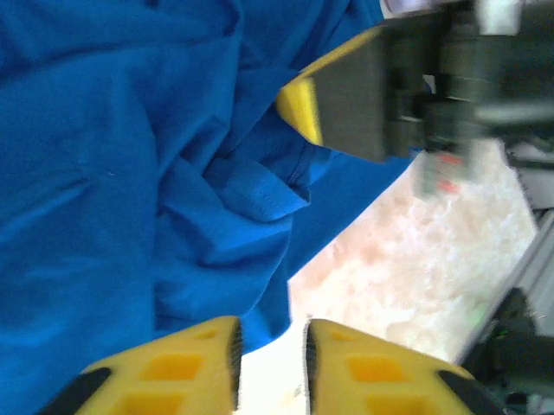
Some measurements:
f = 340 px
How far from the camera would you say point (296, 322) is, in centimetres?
25.2 centimetres
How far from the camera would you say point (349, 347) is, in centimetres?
7.3 centimetres
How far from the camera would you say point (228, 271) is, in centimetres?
17.7 centimetres
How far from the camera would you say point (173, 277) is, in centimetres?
16.6 centimetres
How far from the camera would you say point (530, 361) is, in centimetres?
33.8 centimetres
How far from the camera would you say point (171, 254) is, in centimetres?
16.9 centimetres
